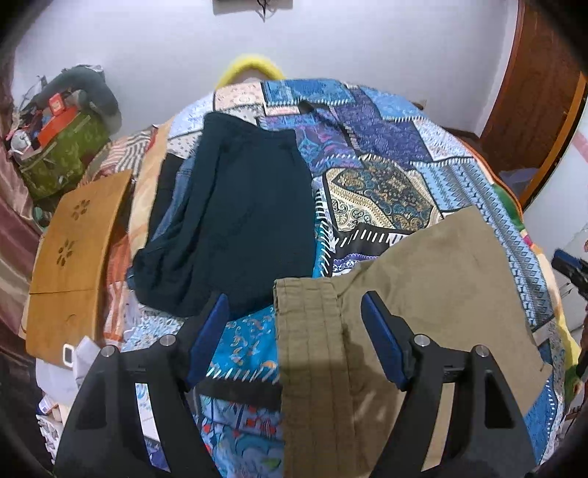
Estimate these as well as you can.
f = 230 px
The camera is separated from the spot at <363, 216> by 0.28m.
The depth offset of the spot at <246, 89> relative to the spot at <322, 367> is 0.38m.
The nearer to the camera, of the spot at <337, 195> and the spot at <306, 310>, is the spot at <306, 310>.
